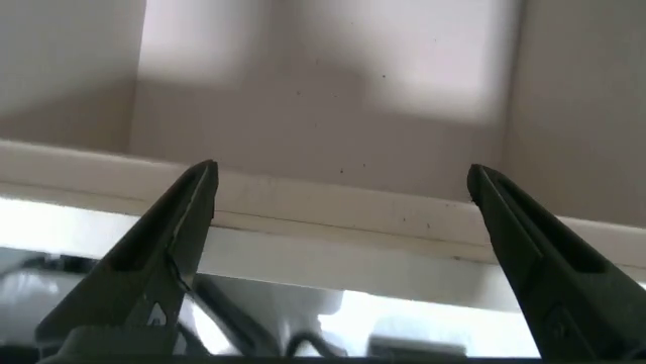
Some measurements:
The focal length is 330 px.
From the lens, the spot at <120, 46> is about 26.7 cm away.
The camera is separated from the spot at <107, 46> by 25.2 cm.
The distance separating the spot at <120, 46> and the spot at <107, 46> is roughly 1.6 cm.
